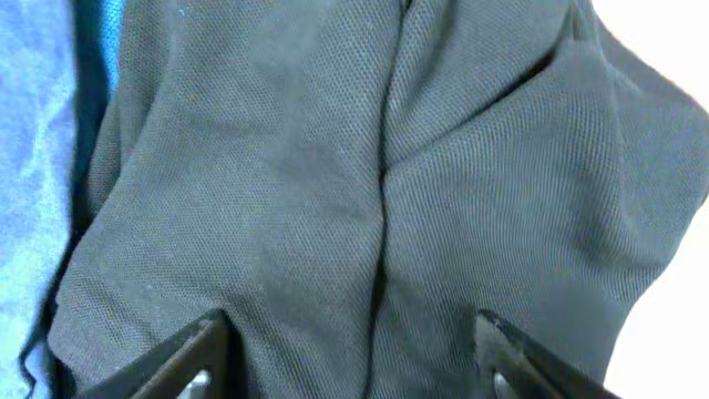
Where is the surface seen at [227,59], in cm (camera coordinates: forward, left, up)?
(9.2, 3.3, 3.6)

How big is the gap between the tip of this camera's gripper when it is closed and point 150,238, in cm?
5.9

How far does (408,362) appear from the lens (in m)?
0.094

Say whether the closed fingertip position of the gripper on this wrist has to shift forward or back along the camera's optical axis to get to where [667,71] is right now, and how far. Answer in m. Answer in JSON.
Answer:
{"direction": "forward", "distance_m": 0.086}

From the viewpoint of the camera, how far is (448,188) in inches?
3.37

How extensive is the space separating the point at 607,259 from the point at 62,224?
156 mm

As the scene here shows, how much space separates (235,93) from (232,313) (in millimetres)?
55

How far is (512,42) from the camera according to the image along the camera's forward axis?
87mm

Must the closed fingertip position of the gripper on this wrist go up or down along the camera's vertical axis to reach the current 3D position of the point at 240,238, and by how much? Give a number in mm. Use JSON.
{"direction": "up", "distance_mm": 24}

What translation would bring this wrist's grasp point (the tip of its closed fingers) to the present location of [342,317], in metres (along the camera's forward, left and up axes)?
(-0.008, 0.002, 0.005)

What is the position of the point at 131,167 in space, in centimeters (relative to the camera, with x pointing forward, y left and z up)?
(9.9, 6.2, 0.9)

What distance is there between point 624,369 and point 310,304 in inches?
5.90

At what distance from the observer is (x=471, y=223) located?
8.9cm

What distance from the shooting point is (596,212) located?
94mm

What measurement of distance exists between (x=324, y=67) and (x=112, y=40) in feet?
0.217

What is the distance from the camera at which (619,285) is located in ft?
0.328

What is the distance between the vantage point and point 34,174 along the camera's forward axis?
0.103 metres

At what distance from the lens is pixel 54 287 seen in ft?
0.353

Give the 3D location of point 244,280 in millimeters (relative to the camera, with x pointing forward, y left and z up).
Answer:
(89, 27, -20)

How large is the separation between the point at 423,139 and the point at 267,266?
4.9cm

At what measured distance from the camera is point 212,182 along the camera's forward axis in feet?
0.311

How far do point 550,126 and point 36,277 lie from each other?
0.151m
